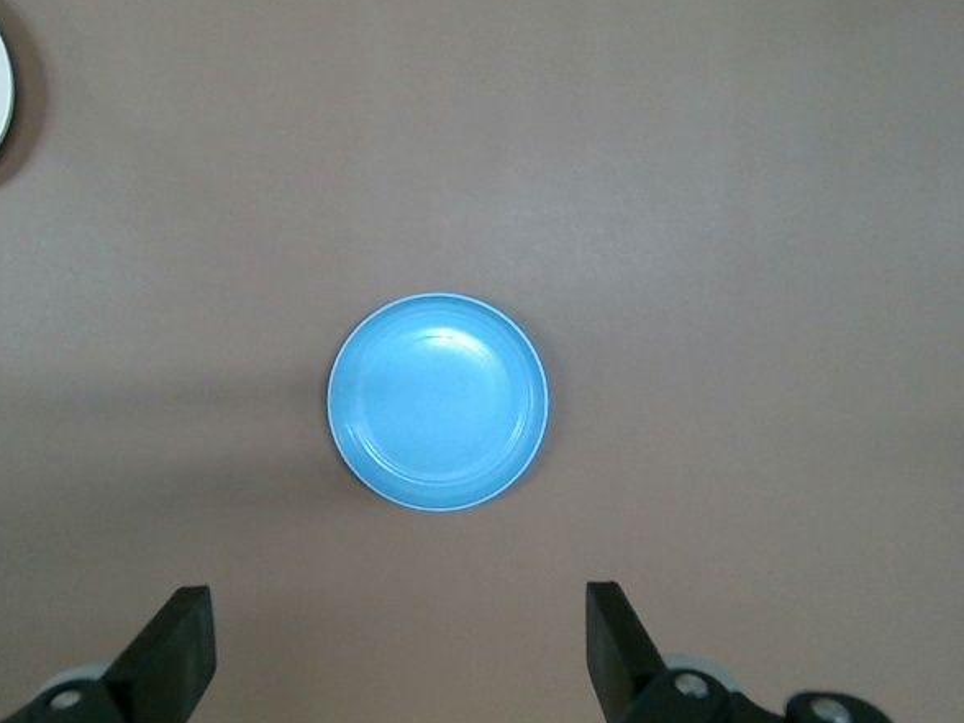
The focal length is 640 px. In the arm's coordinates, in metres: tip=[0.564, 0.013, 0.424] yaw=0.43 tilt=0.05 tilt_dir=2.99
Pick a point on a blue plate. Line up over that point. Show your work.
Blue plate: pixel (436, 399)
Where the gripper would land: (445, 385)
Offset right in the picture ≈ -0.008 m
Offset up in the picture ≈ -0.013 m
Picture right, in the arm's axes = (cos(yaw), sin(yaw)) = (cos(0.43), sin(0.43)) = (0.909, 0.417)
Picture up, in the arm's axes = (-sin(yaw), cos(yaw)) = (-0.417, 0.909)
Move = offset right × picture right + offset up × picture up = -0.008 × (0.909, 0.417) + (-0.013) × (-0.417, 0.909) = (-0.002, -0.015) m
Target = tip + move = (0.564, 0.013) + (-0.002, -0.015) = (0.562, -0.002) m
Distance to move = √((-0.002)² + (-0.015)²) = 0.015 m
Already lined up (within 0.02 m)? 0.015 < 0.02, so yes
